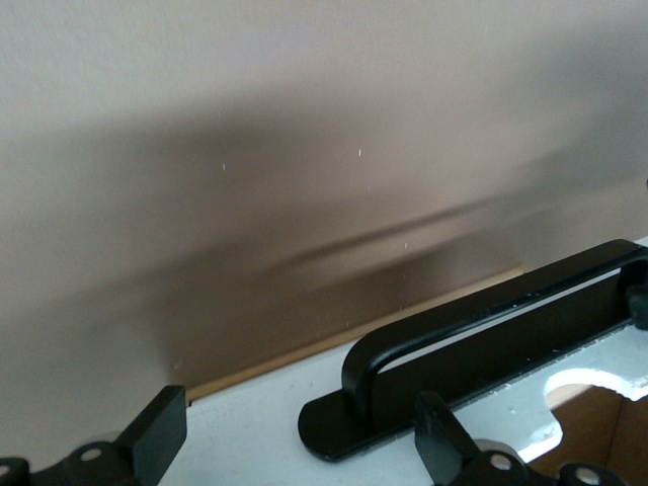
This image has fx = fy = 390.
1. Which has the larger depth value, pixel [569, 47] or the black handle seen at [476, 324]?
Pixel [569, 47]
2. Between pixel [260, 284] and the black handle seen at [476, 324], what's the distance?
Approximately 16.5 cm
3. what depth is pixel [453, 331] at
Approximately 16.7 cm
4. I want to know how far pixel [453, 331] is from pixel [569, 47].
Approximately 28.9 cm
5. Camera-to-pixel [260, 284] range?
Approximately 29.0 cm
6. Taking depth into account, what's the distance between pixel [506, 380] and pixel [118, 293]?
Approximately 23.0 cm
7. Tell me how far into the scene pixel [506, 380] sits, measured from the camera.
Approximately 17.8 cm
